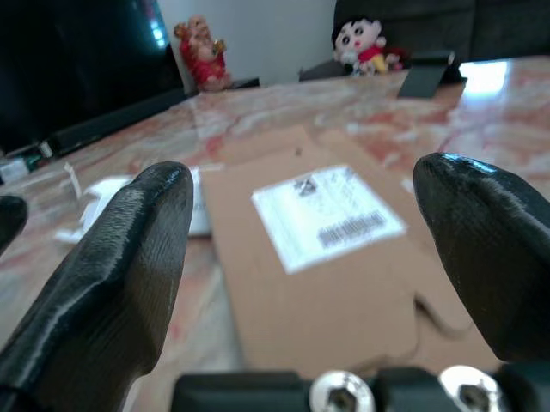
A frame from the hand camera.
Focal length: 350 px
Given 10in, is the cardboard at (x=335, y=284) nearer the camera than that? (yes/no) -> yes
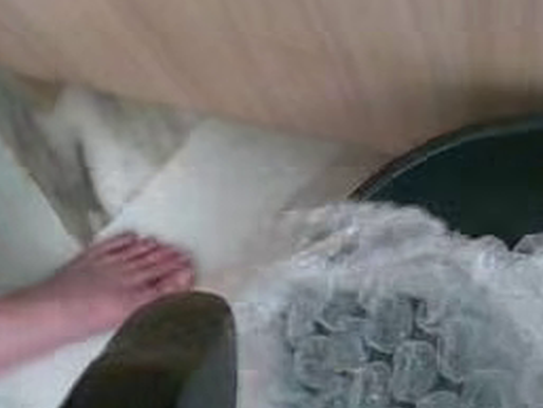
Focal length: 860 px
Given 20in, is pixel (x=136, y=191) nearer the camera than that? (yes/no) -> no
